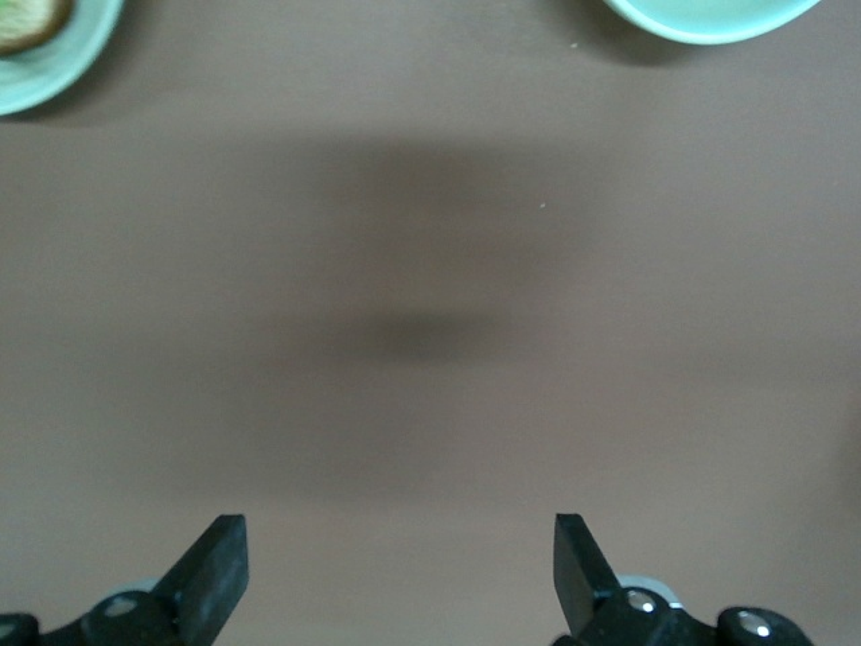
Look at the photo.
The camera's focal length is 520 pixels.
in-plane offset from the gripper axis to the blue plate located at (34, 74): Left by 188 mm / up by 179 mm.
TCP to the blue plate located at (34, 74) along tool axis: 108 mm.
